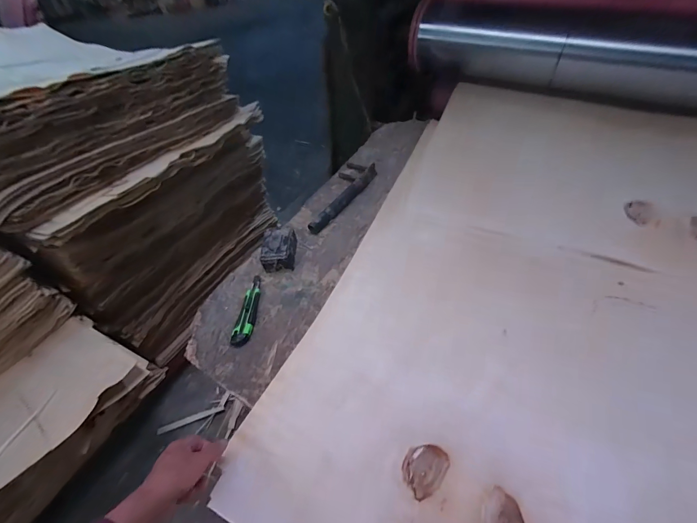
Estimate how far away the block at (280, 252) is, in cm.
82.1
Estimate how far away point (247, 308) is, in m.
0.73
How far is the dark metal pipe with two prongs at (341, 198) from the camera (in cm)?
95.8
